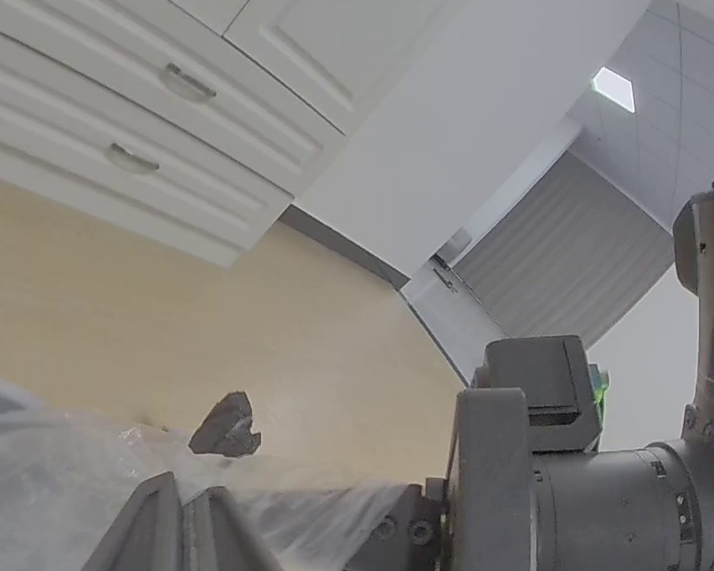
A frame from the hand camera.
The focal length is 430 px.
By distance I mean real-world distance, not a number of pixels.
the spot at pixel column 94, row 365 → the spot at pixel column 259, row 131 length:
55.9cm
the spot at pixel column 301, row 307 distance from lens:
130.2cm
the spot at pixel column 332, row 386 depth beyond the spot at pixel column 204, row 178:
25.3cm
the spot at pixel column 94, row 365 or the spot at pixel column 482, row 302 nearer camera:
The spot at pixel column 94, row 365
